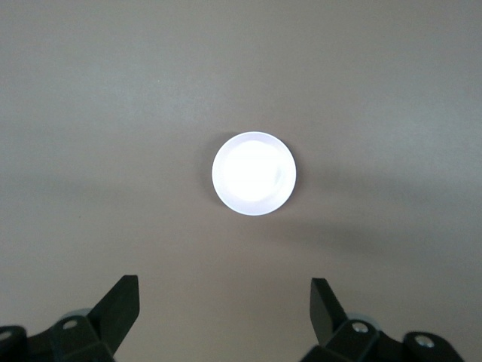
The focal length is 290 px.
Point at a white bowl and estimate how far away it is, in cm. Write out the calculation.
Position in the image: (253, 165)
Opposite edges: (212, 173), (295, 173)
Size in the image = 295 − 212 = 83 px
Real size ≈ 12.3 cm
Depth = focal length × real size / size in the image = 290 × 12.3 / 83 = 43.0 cm
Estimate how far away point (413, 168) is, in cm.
44.8
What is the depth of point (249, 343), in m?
0.508
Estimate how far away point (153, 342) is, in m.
0.516
